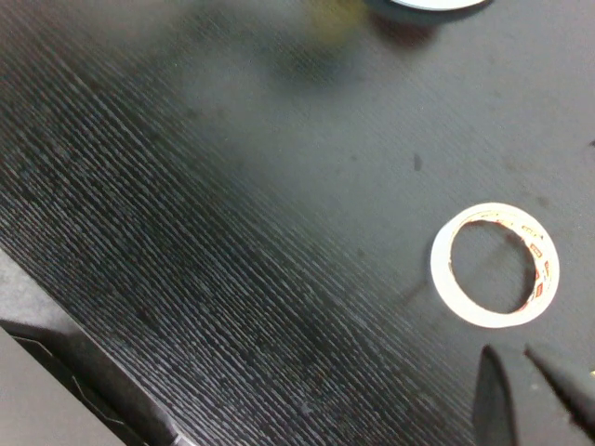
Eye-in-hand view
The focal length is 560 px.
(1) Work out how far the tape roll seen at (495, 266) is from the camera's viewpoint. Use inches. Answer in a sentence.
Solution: The tape roll seen at (495, 266) sits 16.9 in from the camera.
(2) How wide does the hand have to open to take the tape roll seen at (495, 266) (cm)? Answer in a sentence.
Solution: Width-wise, the tape roll seen at (495, 266) comes in at 9.4 cm.
